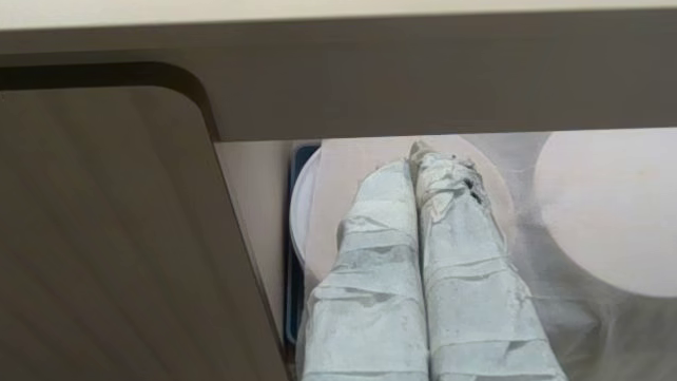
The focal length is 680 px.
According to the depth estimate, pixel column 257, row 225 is 54.0 centimeters from the camera.
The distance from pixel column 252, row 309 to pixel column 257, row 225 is 7.8 centimeters.
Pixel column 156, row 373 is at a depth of 69.6 centimeters.
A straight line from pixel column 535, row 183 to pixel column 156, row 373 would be 45.1 centimeters long.
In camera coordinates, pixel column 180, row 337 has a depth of 61.1 centimeters.
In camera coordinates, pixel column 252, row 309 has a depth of 56.8 centimeters.
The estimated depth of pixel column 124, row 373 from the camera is 69.4 centimeters.
